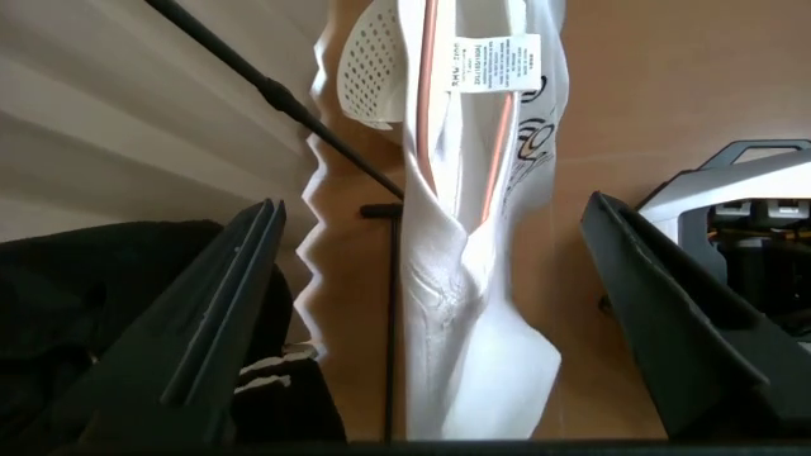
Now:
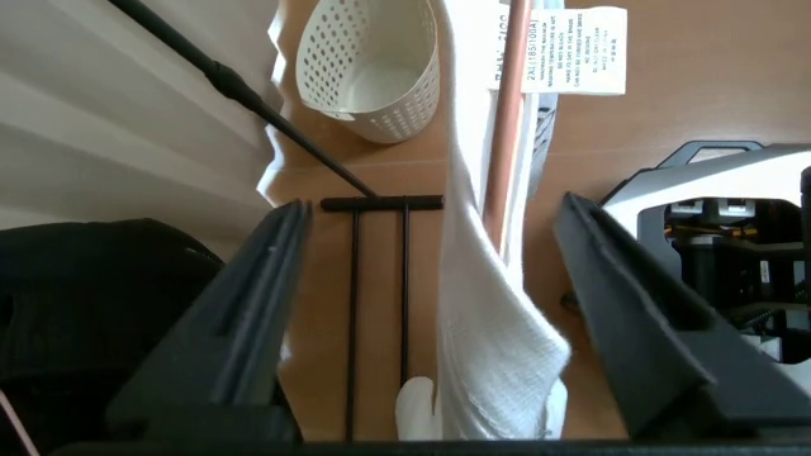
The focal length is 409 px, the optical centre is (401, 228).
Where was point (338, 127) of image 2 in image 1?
[377, 136]
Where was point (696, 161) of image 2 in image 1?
[741, 161]
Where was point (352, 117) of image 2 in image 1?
[390, 126]
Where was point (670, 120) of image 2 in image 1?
[715, 121]
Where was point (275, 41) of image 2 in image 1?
[319, 57]
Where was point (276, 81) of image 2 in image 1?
[315, 95]
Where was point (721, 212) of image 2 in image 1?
[771, 213]
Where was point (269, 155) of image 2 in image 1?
[313, 164]
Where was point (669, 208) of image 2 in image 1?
[713, 210]
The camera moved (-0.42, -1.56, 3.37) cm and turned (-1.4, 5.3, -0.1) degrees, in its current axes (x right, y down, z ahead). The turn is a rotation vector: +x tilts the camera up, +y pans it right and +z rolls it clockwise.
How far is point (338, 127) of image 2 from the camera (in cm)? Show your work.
Match in image 1: (377, 136)
Lens distortion: small
Without the rotation = (377, 136) rotated by (1.4, -5.3, 0.1) degrees = (339, 124)
Parallax in y = 124 - 127 = -3 px, too small to triangulate
Depth: about 140.4 cm
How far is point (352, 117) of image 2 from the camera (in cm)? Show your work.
Match in image 1: (390, 126)
Lens distortion: small
Without the rotation = (390, 126) rotated by (1.4, -5.3, 0.1) degrees = (352, 115)
Parallax in y = 115 - 117 = -2 px, too small to triangulate
Depth: about 108.6 cm
